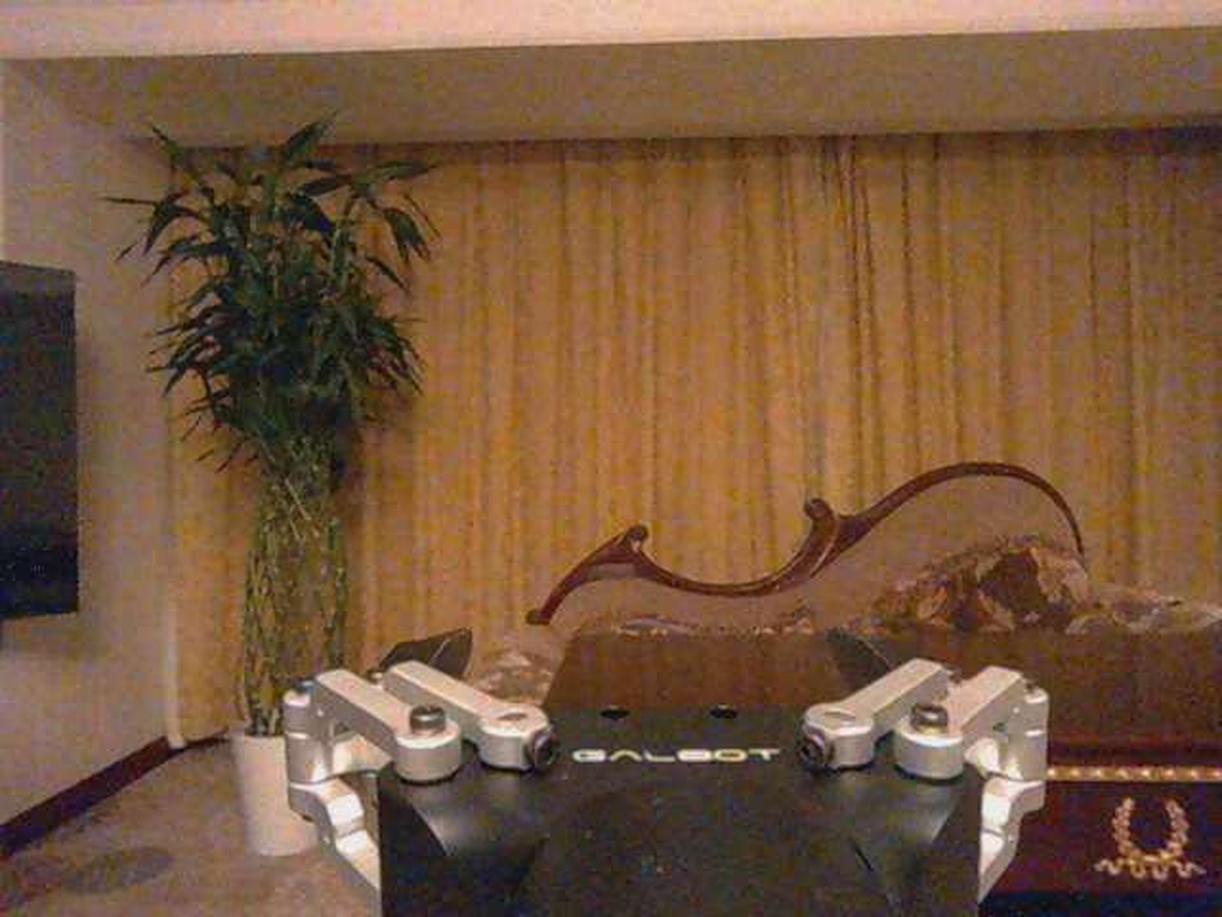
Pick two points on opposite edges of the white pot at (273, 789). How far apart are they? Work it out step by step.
Real size ≈ 35.2 cm
Edges: (265, 737), (283, 854)
Size in pixels = sqrt((283 - 265)^2 + (854 - 737)^2) = 118 px
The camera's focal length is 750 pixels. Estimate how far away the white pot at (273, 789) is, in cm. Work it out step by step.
Distance = focal length * real size / size in pixels = 750 * 35.2 / 118 = 223.7 cm
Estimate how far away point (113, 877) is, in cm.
203.5
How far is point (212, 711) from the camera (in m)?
2.87
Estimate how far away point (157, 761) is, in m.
2.77
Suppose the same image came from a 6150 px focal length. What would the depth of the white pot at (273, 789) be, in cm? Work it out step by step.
Distance = focal length * real size / size in pixels = 6150 * 35.2 / 118 = 1834.6 cm
